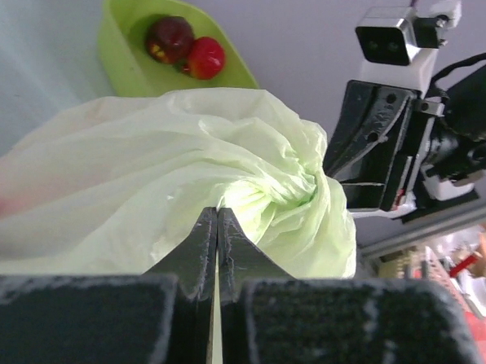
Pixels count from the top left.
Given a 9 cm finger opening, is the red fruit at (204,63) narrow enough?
yes
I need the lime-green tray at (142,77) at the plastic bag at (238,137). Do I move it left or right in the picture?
right
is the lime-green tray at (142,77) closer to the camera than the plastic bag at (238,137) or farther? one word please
farther
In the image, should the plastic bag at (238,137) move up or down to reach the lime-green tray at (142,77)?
up
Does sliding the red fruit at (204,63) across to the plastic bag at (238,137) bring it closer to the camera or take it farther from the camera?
closer
